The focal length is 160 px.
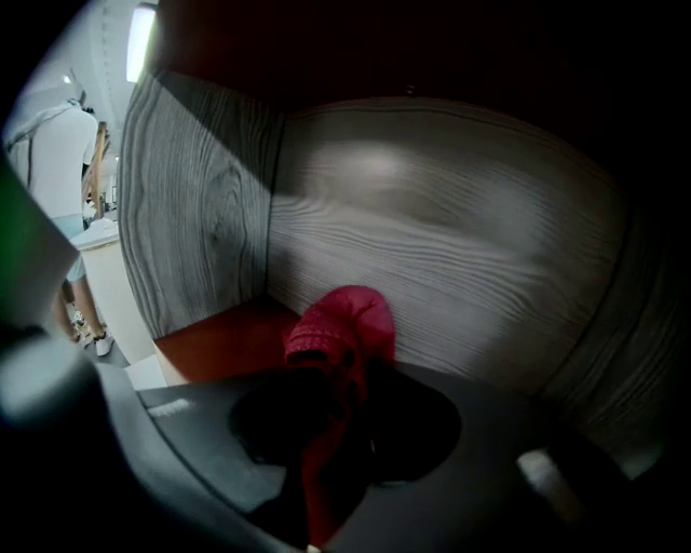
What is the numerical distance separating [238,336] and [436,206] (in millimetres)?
181

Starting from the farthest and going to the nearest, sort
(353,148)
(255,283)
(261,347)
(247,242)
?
1. (255,283)
2. (247,242)
3. (261,347)
4. (353,148)

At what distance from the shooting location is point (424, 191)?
0.291 ft

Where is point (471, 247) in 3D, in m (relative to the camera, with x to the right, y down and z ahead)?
(0.075, -0.016, 0.083)

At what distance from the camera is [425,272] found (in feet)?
0.330

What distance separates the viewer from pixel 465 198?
3.07 inches

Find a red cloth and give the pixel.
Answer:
(344, 318)

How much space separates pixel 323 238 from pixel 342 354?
0.090 m

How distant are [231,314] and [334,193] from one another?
152 mm

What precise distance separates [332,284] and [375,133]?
0.121 m

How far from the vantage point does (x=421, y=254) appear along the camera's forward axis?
0.326 feet

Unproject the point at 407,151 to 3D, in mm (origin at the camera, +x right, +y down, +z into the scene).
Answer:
(40, -79, 86)

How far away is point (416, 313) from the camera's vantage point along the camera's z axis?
11.0cm

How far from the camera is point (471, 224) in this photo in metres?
0.080

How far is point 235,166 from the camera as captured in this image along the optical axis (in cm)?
10.7

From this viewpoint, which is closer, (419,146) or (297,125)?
(419,146)

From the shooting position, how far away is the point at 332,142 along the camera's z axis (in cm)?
10.8

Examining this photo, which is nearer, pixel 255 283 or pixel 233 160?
pixel 233 160
